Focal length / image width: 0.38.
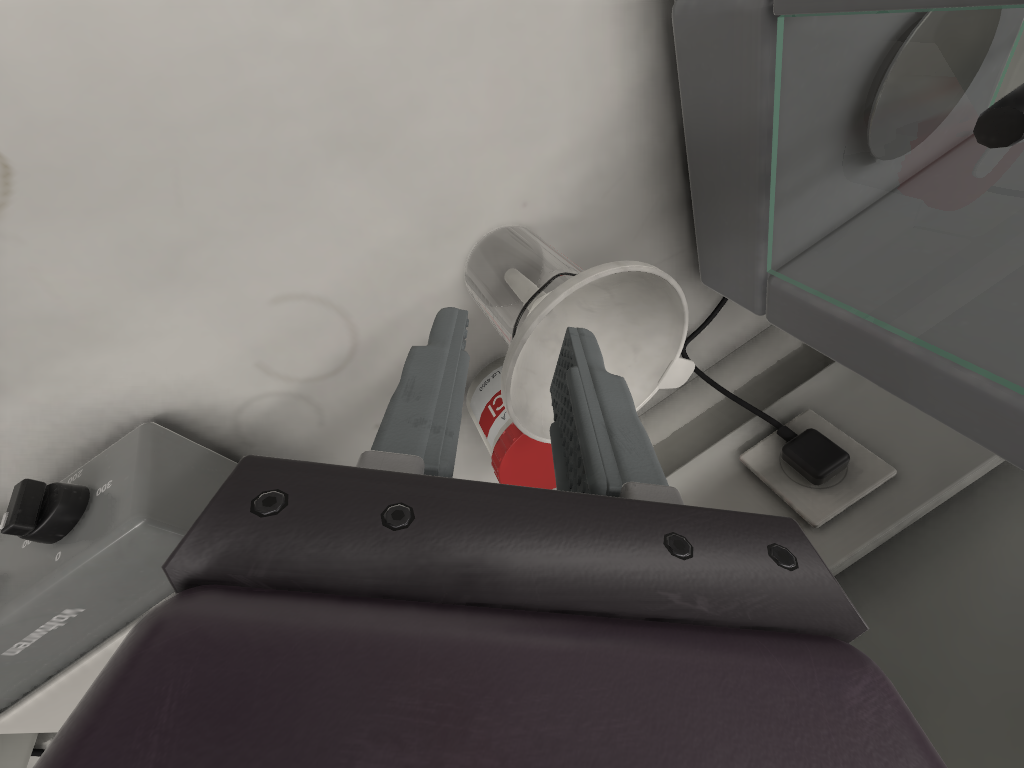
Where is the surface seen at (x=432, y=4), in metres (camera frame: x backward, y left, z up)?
(-0.212, 0.041, 0.196)

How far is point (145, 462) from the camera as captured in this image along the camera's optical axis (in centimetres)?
25.0

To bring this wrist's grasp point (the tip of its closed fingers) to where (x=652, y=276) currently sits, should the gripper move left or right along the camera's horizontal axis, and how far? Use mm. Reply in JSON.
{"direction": "right", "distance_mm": 73}

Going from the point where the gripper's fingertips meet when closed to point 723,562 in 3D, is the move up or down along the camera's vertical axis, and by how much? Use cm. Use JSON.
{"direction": "down", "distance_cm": 4.0}

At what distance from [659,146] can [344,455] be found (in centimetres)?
36.4

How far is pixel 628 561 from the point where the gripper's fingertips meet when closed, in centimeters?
10.2

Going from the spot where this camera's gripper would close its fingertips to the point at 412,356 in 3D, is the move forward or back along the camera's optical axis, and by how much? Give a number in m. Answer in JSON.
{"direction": "back", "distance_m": 0.041}

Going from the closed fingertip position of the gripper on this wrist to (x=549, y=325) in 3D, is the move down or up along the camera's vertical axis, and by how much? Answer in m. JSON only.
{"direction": "up", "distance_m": 0.028}

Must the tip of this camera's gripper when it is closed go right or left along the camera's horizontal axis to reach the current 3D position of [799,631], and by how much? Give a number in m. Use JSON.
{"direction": "right", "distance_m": 0.041}

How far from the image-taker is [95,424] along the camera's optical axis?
0.881 ft

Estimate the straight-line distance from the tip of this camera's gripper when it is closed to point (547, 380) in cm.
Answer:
11.6

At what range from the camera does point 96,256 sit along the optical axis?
0.716 feet

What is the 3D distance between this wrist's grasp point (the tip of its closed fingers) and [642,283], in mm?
108

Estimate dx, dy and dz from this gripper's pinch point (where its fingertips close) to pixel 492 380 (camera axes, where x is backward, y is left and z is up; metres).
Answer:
(-0.202, 0.017, -0.009)

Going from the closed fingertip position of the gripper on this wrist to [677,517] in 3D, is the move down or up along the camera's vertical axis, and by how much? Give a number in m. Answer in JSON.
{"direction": "down", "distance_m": 0.035}

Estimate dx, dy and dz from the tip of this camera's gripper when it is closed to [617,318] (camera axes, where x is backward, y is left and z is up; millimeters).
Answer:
(-105, -66, 29)

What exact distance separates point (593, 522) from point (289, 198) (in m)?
0.26

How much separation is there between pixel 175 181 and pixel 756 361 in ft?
1.84

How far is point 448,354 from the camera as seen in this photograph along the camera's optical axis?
117 millimetres

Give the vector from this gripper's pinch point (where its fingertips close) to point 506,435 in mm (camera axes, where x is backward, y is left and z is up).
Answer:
(-162, 4, -52)
